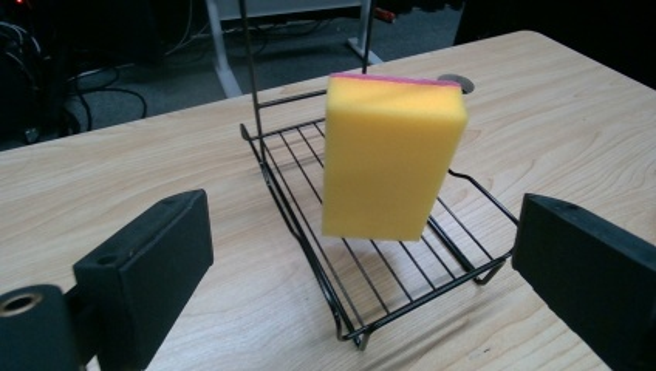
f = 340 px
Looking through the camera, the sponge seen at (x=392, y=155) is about 177 mm away.
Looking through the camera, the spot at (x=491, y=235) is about 286 mm away.
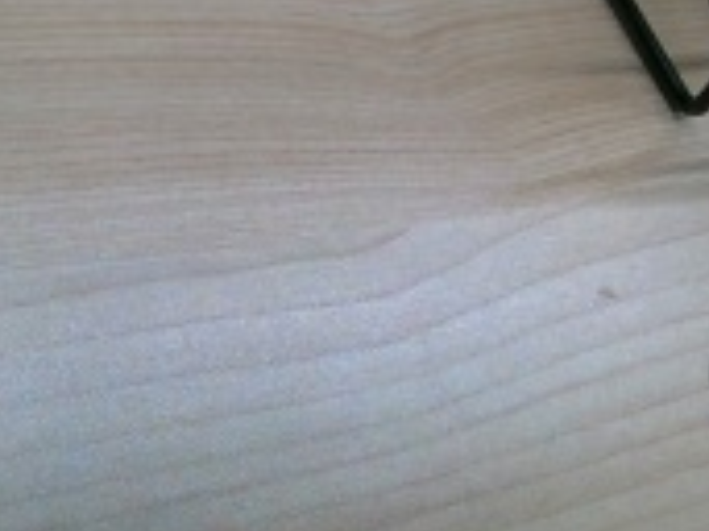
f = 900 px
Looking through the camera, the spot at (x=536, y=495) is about 160 mm away.
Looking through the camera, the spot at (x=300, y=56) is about 193 mm away.
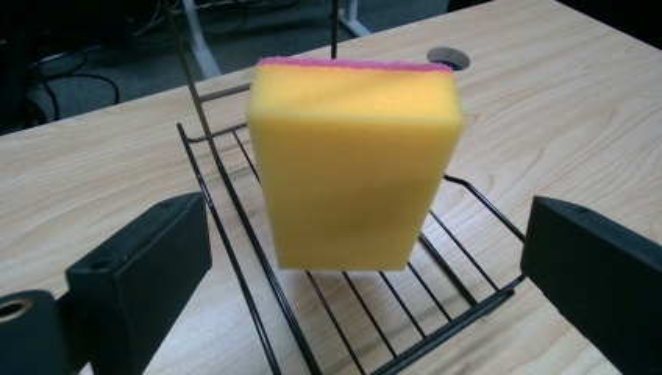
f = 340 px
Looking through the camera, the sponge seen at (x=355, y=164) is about 118 mm away.
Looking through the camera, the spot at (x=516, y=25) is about 437 mm away.
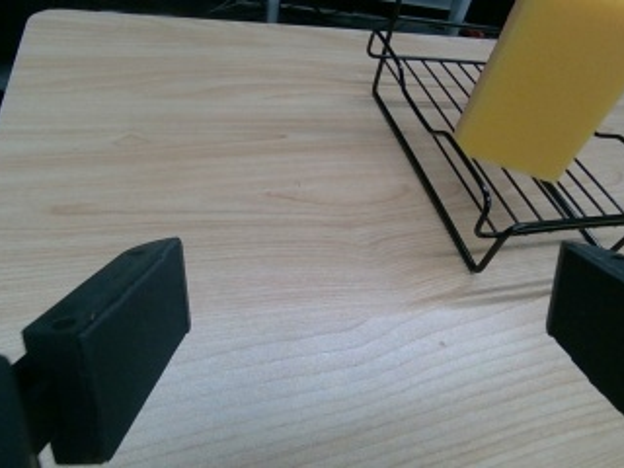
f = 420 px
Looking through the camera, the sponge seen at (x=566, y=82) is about 219 mm away.
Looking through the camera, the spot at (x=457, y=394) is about 202 mm away.
